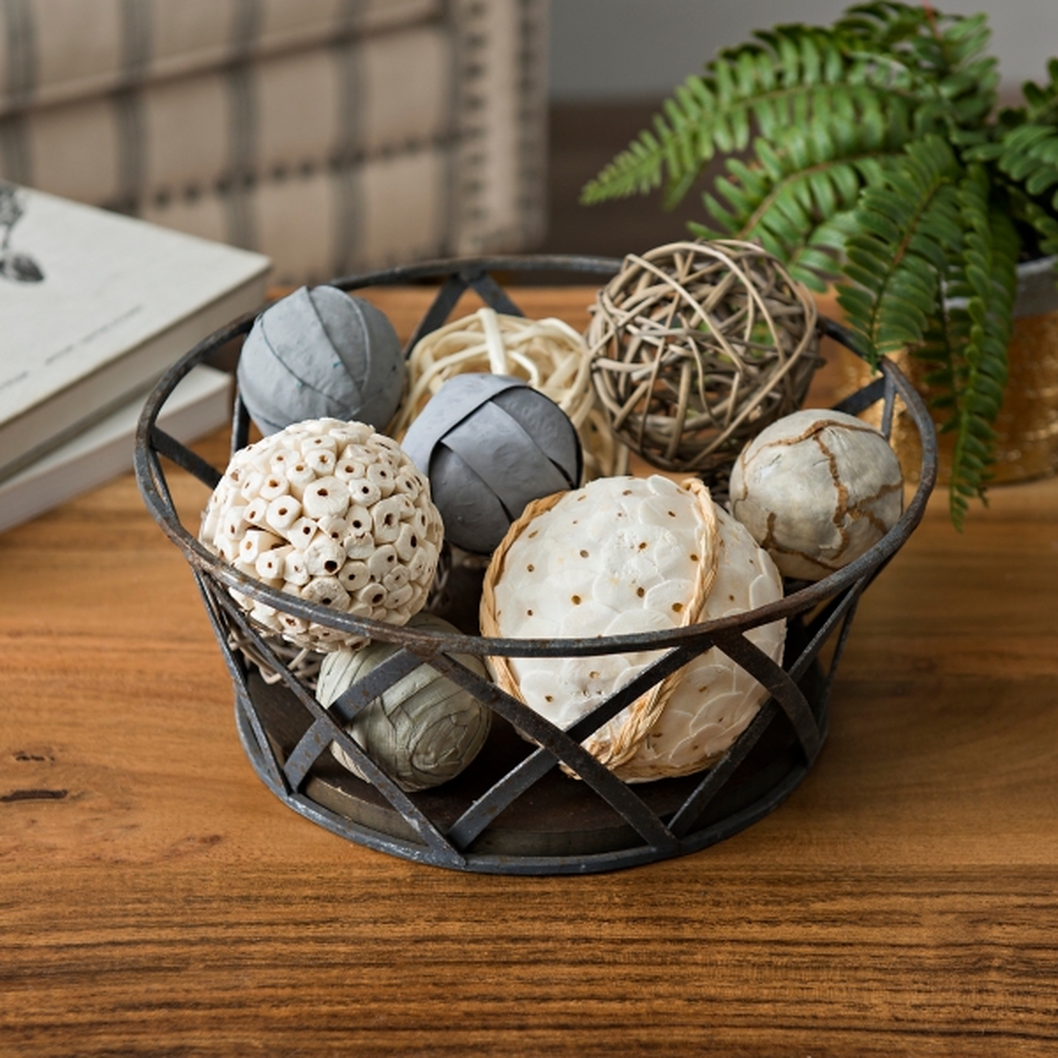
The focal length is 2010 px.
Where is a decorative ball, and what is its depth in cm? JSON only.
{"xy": [633, 593], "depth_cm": 68.9}
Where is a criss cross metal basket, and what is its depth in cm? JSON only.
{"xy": [524, 766], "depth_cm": 67.5}
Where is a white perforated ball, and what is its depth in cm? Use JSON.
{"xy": [327, 528], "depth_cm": 67.9}
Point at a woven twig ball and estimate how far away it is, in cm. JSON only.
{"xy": [700, 350], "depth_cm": 78.9}
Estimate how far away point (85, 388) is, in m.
0.942
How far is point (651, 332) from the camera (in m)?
0.795
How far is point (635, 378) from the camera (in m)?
0.804
